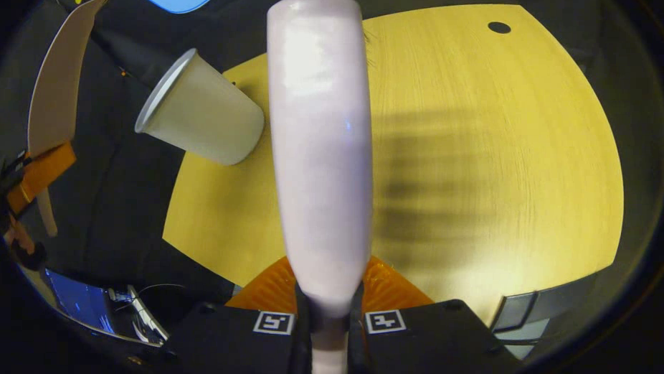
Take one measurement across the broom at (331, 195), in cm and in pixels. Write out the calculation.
Physical size ≈ 3.7 cm
Endpoints: (277, 198), (372, 193)
Size in the image = sqrt((372 - 277)^2 + (198 - 193)^2) = 95 px
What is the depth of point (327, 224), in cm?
8.1
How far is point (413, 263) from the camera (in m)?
0.238
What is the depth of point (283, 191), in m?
0.086
